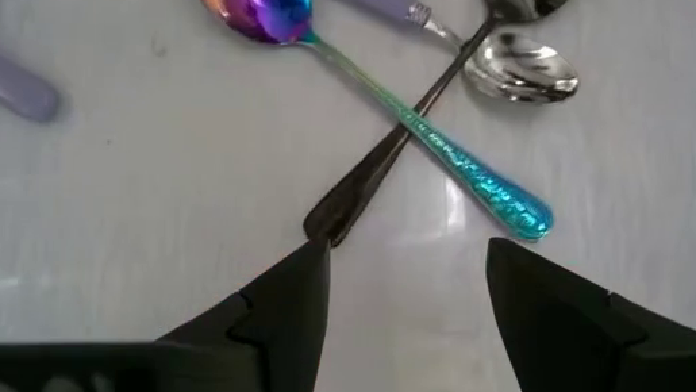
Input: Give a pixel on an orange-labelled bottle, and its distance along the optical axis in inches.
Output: Not found
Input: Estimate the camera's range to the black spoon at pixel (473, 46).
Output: 7.8 in
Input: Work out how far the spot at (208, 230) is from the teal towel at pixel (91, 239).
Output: Not in frame
